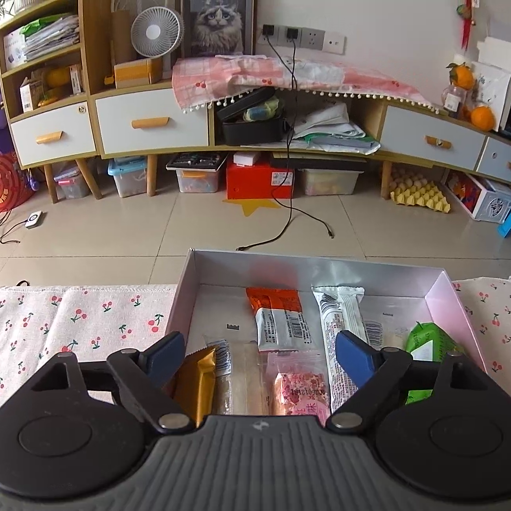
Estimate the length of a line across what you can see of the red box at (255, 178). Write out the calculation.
True size ≈ 22.2 cm
Edge pixels: (226, 178), (293, 178)
Apparent size = 293 - 226 = 67 px
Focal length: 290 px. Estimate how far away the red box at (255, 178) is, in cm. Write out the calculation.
Depth = focal length · true size / apparent size = 290 · 22.2 / 67 = 96.1 cm
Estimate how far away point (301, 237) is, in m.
0.860
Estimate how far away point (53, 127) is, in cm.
71.5
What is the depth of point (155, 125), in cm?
76.8
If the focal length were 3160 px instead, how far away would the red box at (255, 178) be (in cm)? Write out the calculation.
Depth = focal length · true size / apparent size = 3160 · 22.2 / 67 = 1047.0 cm
